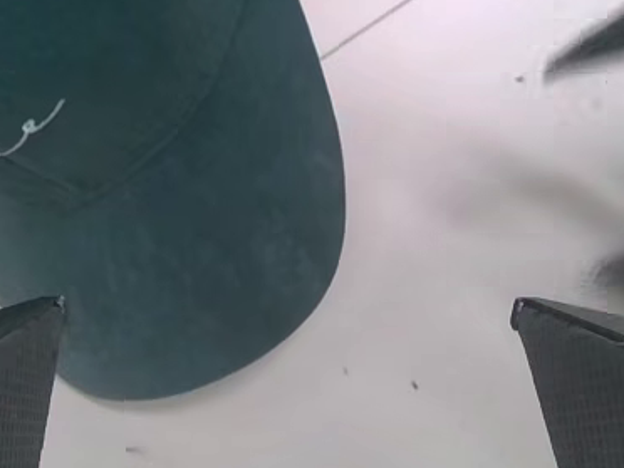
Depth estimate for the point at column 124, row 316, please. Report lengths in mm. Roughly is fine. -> approx. 205mm
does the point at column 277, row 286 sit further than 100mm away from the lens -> yes
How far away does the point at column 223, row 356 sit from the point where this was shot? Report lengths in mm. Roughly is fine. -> approx. 228mm
